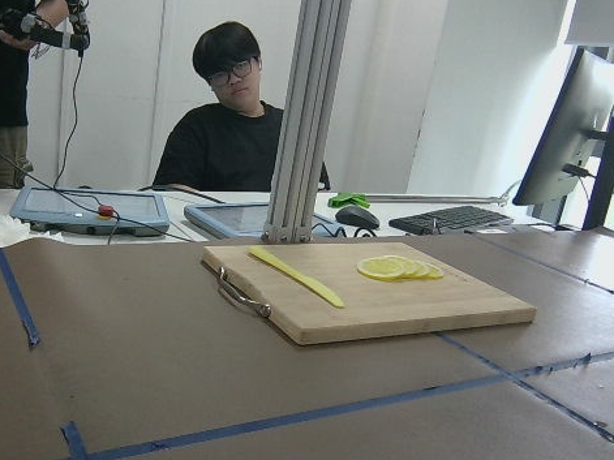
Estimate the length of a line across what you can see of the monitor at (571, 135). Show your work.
Real size ≈ 30.9 cm
Endpoints: (543, 202), (603, 60)
Apparent size = √((603 − 543)² + (202 − 60)²) = 154 px
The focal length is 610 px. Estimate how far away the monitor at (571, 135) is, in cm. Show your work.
Depth = focal length × real size / apparent size = 610 × 30.9 / 154 = 122.4 cm
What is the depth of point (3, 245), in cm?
90.3
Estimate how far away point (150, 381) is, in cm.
47.9
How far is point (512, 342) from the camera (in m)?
0.646
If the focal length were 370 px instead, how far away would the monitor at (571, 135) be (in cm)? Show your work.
Depth = focal length × real size / apparent size = 370 × 30.9 / 154 = 74.2 cm
